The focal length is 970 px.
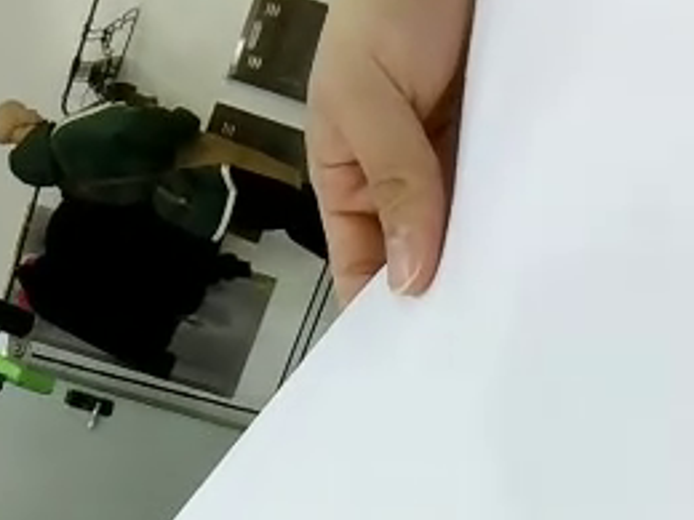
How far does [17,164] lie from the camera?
128.46 inches

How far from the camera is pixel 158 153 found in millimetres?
3196

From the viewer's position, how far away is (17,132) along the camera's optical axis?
3.264 m

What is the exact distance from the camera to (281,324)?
14.291ft

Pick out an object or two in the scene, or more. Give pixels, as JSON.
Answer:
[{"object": "paper", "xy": [607, 364]}]

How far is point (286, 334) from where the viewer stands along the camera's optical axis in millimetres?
4378

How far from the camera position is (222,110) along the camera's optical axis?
4.016 meters

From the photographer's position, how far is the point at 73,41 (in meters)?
3.892

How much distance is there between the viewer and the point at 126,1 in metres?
3.860

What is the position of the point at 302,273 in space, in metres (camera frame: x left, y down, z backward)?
(0.196, 0.058, -4.303)
